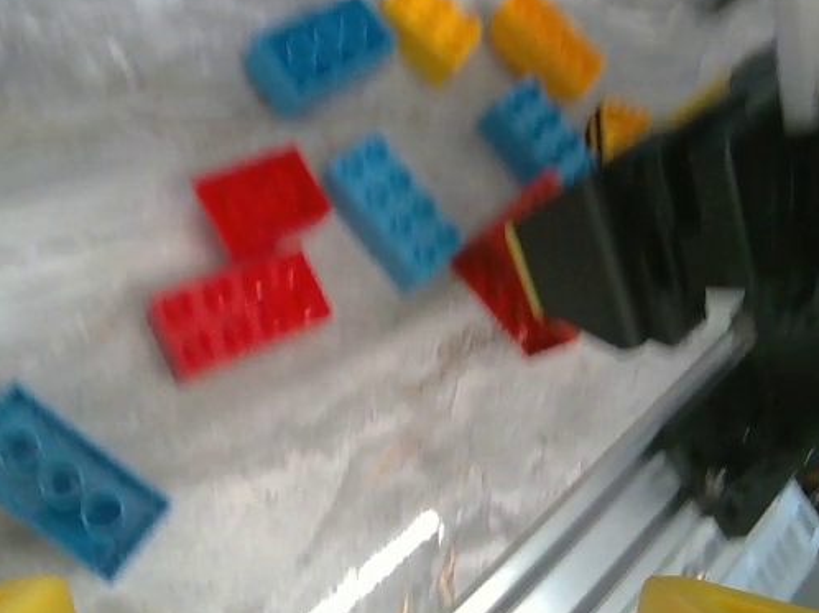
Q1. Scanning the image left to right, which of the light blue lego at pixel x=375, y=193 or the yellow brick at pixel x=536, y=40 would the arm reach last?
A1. The yellow brick.

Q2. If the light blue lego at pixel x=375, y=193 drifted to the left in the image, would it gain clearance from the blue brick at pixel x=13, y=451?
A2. No.

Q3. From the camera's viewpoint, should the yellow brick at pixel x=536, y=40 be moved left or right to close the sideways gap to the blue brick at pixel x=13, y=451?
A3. Left.

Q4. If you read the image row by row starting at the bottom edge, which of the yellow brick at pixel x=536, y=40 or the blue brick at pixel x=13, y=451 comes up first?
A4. The blue brick.

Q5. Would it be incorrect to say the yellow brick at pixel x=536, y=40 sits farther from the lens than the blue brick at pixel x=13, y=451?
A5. No.

